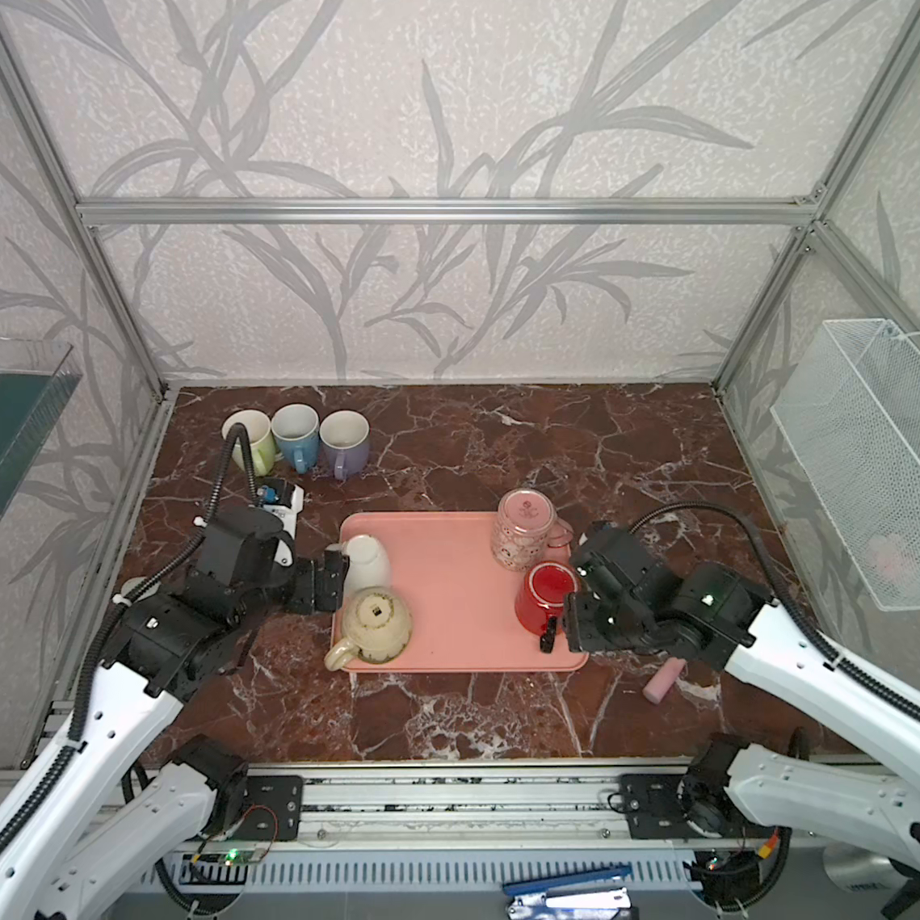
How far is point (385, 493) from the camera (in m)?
1.075
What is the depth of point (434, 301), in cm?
113.3
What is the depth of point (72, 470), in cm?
99.9
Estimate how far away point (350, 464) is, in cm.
107.1
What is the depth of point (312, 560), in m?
0.642
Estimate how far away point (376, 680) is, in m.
0.860
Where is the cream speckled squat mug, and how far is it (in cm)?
(378, 625), 81.6 cm
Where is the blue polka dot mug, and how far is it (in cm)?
(295, 426), 107.7 cm
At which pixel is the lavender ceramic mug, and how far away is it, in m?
(346, 434), 1.085 m
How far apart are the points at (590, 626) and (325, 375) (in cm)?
79.2
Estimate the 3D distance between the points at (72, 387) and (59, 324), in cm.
24.4
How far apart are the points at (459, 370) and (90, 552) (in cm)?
77.9
